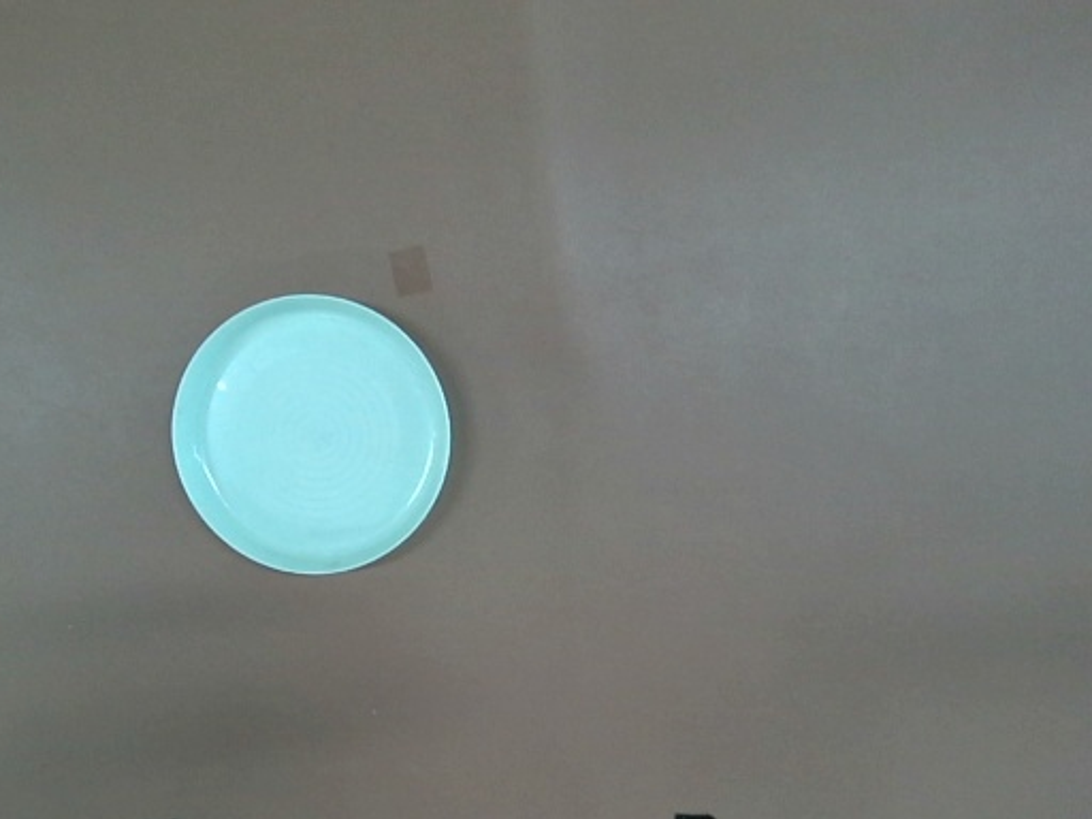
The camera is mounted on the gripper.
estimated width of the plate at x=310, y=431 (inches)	7.3
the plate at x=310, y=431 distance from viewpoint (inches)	22.1
